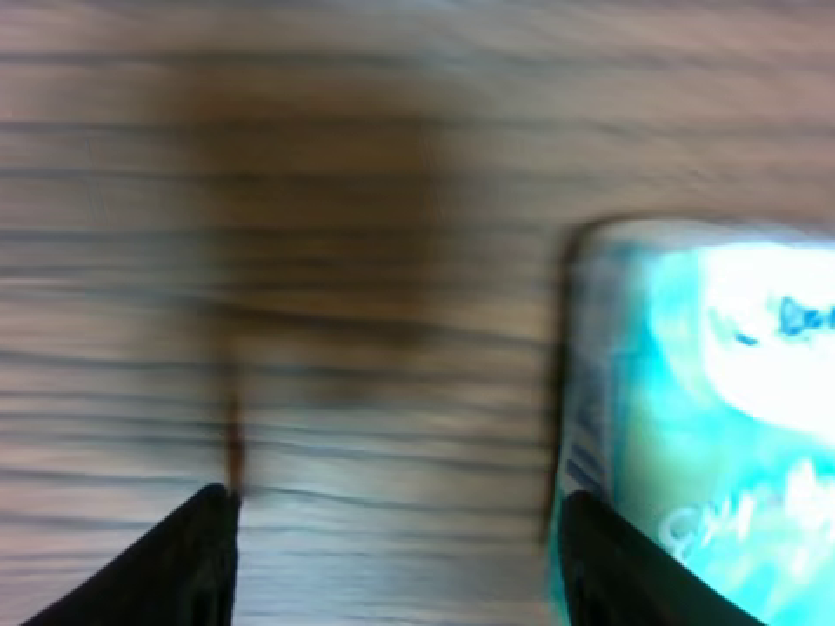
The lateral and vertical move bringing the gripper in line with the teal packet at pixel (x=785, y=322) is 6.2 centimeters right and 3.0 centimeters up.
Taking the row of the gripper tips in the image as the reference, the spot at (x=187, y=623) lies below it.
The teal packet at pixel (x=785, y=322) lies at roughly 9.3 centimeters from the camera.
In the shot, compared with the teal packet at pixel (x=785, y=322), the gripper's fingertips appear lower.
